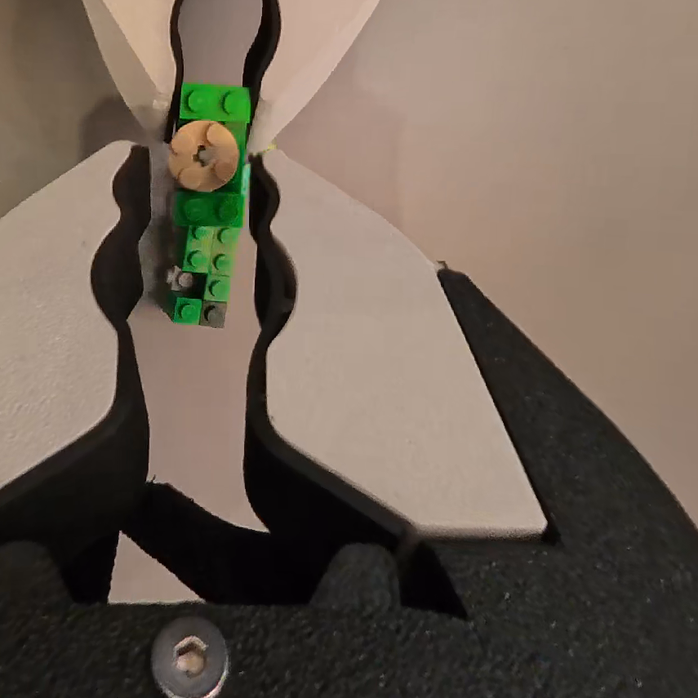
measured depth of point x=64, y=366 - 3.0 inches
distance from camera to point x=478, y=542 - 2.8 inches
measured depth of point x=47, y=273 - 3.4 inches
point x=527, y=164 z distance from camera - 9.7 inches
closer to viewer point x=343, y=506 vs point x=525, y=318 - Point x=343, y=506
d(point x=527, y=164, point x=478, y=542) - 7.9 inches
